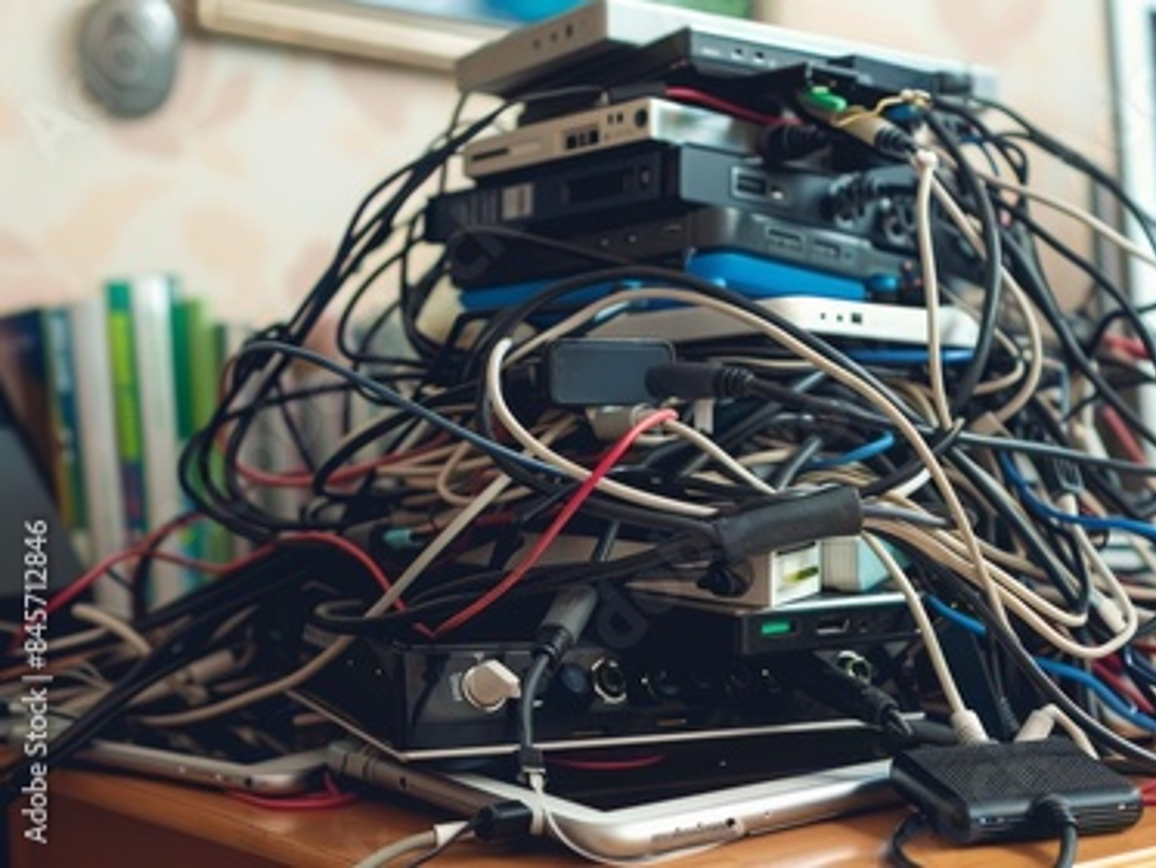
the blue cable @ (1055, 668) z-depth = 34 inches
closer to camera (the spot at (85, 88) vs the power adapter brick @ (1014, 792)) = the power adapter brick @ (1014, 792)
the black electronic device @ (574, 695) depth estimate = 31 inches
